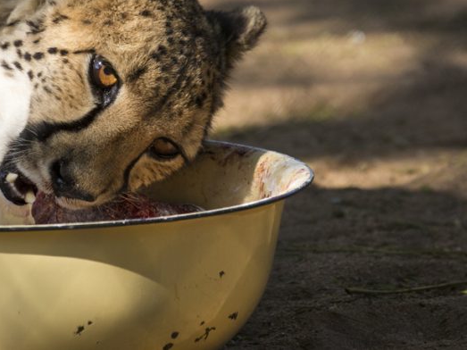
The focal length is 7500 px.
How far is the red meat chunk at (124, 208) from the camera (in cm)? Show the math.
Opposite edges: (30, 210), (197, 208)
Physical span ≈ 12.4 cm
Span in the image = √((197 - 30)² + (210 - 208)²) = 167 px
Depth = focal length × physical span / span in the image = 7500 × 12.4 / 167 = 556.9 cm
